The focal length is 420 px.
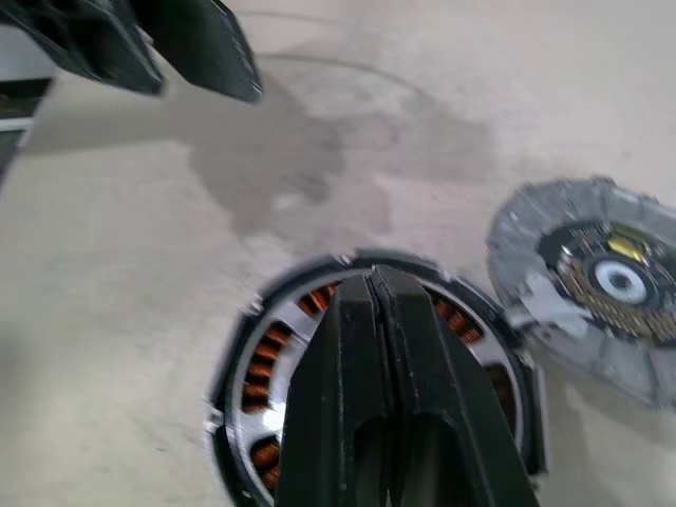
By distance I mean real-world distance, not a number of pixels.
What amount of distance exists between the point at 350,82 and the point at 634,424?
191 mm

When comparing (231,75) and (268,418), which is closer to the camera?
(268,418)

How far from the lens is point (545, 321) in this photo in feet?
0.39

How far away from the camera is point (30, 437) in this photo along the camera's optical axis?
0.389 feet

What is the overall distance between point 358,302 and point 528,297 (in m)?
0.07

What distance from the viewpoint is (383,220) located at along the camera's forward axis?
0.547 ft

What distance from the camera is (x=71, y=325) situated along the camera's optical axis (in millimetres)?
140

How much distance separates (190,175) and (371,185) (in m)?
0.08

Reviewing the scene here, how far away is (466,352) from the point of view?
6.8 cm

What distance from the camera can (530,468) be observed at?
0.347 ft

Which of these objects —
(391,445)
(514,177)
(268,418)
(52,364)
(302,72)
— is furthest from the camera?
(302,72)

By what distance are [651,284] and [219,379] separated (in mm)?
137

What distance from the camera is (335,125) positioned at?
0.663ft

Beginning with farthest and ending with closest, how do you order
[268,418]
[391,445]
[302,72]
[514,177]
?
1. [302,72]
2. [514,177]
3. [268,418]
4. [391,445]

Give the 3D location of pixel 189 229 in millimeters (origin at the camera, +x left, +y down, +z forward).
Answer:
(56, -10, 164)

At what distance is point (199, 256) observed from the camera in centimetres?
15.7

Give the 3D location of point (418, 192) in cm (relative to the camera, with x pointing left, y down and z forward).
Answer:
(-3.6, -2.6, 17.5)

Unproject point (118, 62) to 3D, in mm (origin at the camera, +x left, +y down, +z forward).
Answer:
(57, -51, 110)

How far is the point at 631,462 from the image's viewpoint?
11.2 cm

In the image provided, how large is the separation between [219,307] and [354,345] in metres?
0.09

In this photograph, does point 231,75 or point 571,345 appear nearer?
point 571,345

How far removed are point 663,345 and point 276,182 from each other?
0.15m
